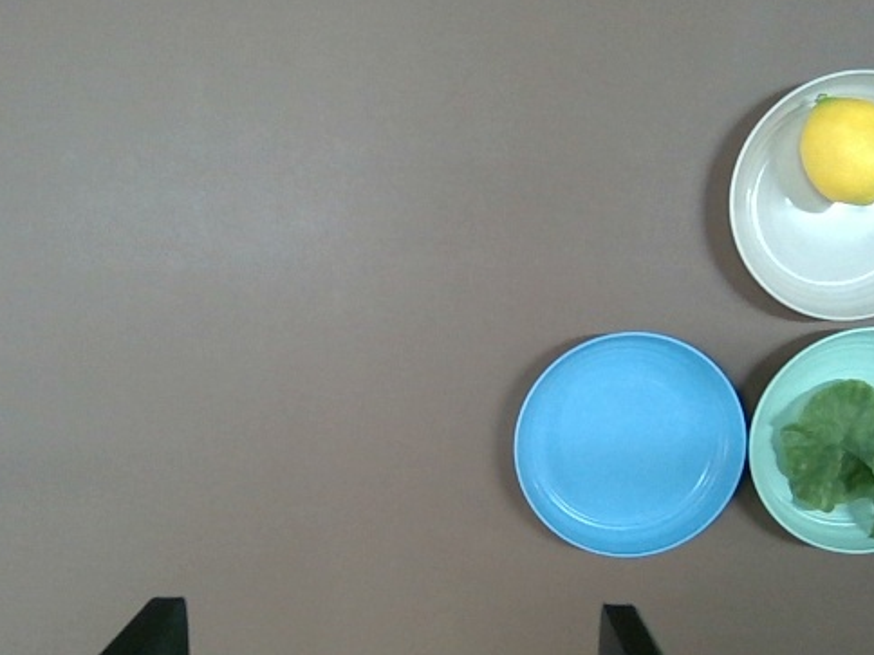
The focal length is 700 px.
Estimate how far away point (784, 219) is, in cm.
58.3
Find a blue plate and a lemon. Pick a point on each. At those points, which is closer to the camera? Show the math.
Blue plate: pixel (632, 424), depth ≈ 61.6 cm
Lemon: pixel (853, 141), depth ≈ 52.6 cm
Compare the depths: 52.6 < 61.6
Answer: lemon
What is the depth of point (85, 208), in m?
0.61
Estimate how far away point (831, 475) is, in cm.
61.1
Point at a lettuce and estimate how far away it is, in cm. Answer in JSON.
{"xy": [844, 448], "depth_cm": 60.9}
